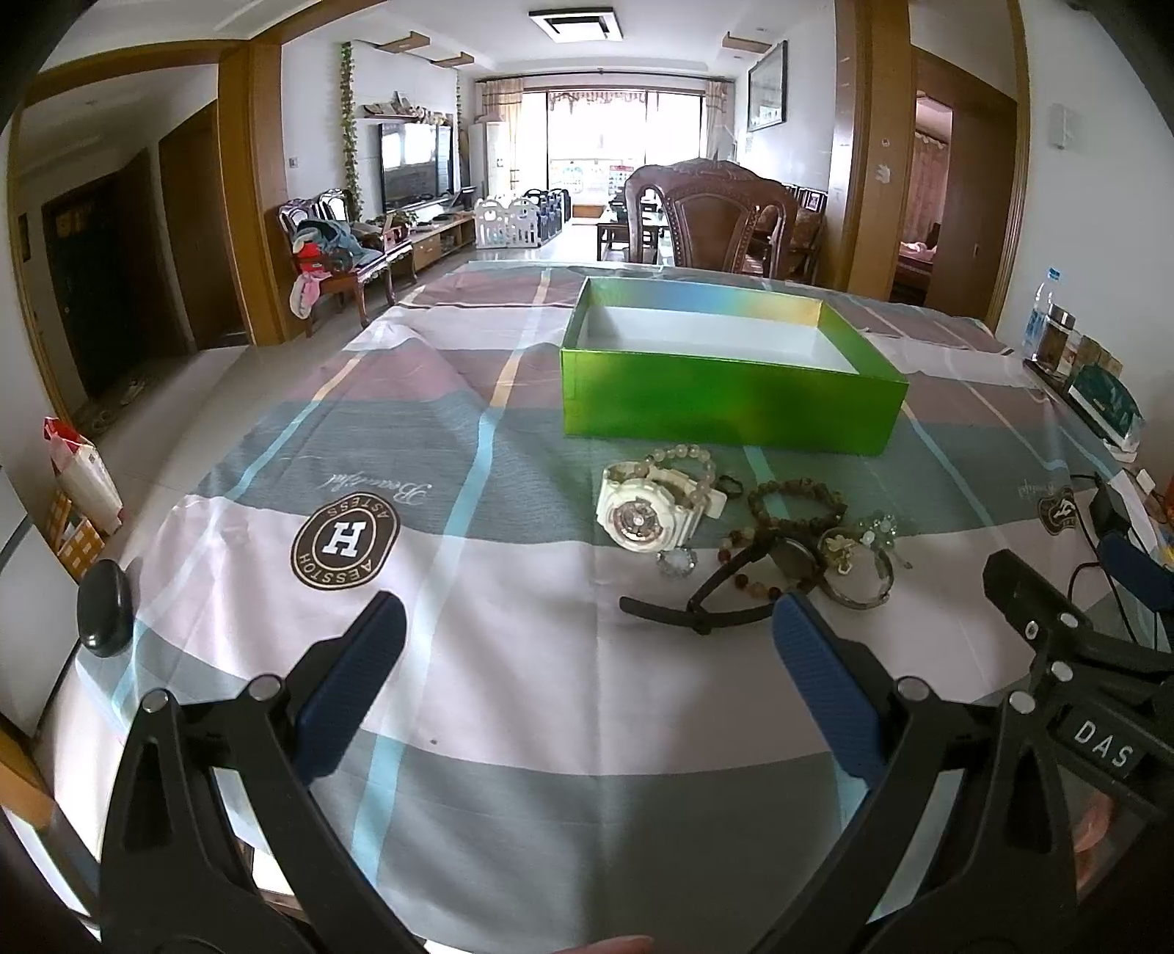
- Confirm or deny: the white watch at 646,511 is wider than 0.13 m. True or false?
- False
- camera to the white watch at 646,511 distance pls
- 24.3 cm.
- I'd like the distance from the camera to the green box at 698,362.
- It's about 29.8 cm away.
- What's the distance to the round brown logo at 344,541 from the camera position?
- That's 25.7 cm.
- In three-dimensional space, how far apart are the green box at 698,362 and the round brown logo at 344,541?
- I get 26.4 cm.
